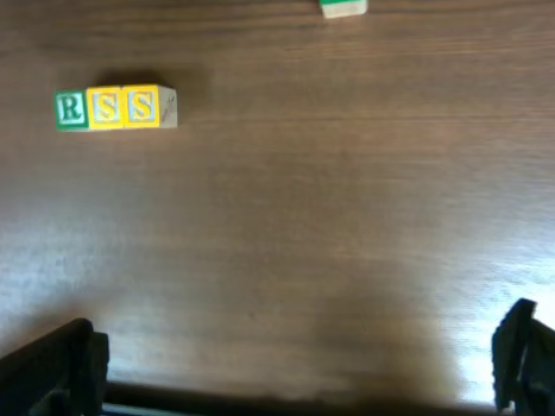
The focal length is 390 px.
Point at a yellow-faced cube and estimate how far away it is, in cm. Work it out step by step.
Pixel: (102, 96)
Edges: (105, 87), (105, 128)
Size in pixels = 128 − 87 = 41 px
Actual size ≈ 3.1 cm
Depth = focal length × actual size / size in pixels = 390 × 3.1 / 41 = 29.5 cm
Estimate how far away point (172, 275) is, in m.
0.34
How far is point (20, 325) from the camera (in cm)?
38.7
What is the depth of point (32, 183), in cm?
35.6
